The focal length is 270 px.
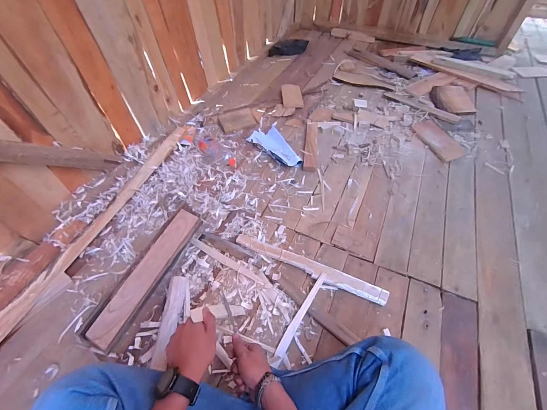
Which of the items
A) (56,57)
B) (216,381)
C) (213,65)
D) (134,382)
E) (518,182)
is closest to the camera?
(134,382)

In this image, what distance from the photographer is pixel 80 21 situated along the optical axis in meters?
0.745

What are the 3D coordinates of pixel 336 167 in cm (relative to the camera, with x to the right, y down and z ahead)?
(24.7, -14.7, 104.9)

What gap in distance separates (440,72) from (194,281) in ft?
5.455

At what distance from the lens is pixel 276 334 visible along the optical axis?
0.662m

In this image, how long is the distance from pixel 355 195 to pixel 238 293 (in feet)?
1.727

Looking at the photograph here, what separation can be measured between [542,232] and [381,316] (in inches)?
24.86

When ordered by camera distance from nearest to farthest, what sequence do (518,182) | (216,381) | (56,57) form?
1. (216,381)
2. (56,57)
3. (518,182)

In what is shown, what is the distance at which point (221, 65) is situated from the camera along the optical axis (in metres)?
1.388

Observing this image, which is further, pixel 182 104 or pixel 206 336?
pixel 182 104

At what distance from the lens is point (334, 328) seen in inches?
26.26

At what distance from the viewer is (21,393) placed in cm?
57.6

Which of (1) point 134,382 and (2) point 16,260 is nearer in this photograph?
(1) point 134,382

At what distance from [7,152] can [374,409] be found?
3.133 ft

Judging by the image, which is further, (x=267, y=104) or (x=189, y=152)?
(x=267, y=104)

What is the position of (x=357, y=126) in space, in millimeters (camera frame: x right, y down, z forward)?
(377, -351, 1201)

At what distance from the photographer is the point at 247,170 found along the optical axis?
1015 mm

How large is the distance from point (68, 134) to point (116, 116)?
0.172 metres

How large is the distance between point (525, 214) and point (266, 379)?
0.998 metres

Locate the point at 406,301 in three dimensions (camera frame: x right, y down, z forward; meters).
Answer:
(0.356, 0.258, 0.717)

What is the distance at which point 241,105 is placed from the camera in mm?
1273

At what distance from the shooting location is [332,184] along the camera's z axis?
0.988 metres

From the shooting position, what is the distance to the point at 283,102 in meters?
1.264
